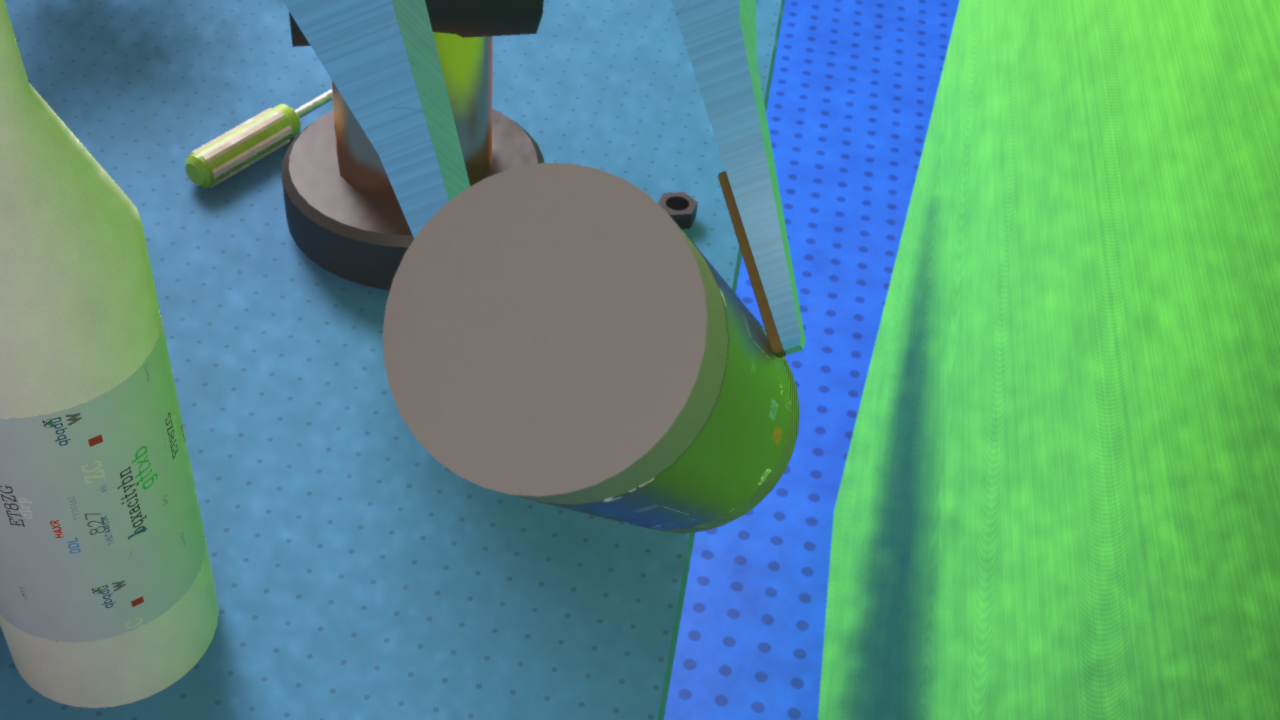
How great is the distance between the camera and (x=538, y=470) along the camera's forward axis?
19.0 centimetres

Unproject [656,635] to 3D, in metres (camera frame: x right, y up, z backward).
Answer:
(0.007, -0.109, -0.572)

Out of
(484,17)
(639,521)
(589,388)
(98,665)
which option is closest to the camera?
(589,388)

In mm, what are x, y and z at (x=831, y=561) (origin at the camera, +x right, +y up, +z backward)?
(190, -200, -1442)

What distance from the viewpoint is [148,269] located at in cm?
44.7

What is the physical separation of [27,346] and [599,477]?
282 millimetres

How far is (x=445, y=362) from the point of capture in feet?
0.641

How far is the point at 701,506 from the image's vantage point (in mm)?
241

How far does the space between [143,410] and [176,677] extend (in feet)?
0.431

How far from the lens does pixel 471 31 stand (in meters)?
0.651

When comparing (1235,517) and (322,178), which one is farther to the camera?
(322,178)

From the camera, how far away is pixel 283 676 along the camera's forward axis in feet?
1.791

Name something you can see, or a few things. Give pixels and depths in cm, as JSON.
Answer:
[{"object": "screwdriver", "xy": [247, 143], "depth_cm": 76.6}]

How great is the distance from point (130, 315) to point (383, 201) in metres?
0.280

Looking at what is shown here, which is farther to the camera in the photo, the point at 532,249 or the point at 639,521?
the point at 639,521

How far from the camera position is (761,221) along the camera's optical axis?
0.250 metres

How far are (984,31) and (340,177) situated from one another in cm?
45.0

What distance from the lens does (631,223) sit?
0.192m
